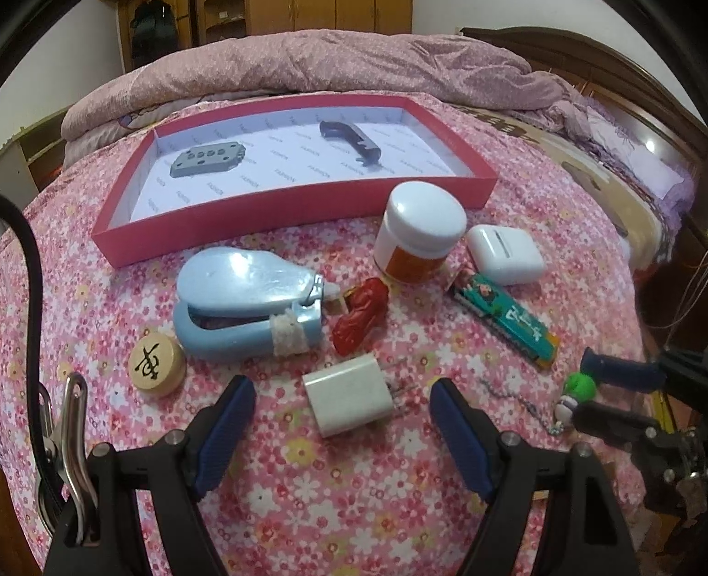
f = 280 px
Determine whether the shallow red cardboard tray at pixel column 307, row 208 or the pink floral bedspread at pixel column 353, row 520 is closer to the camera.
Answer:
pink floral bedspread
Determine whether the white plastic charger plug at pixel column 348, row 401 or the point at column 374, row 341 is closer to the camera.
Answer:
white plastic charger plug at pixel column 348, row 401
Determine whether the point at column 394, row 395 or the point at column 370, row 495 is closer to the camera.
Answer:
point at column 370, row 495
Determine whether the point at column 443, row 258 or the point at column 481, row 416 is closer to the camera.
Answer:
point at column 481, row 416
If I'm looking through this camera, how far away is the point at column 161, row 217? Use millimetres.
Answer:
124
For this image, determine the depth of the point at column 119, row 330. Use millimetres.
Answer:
116
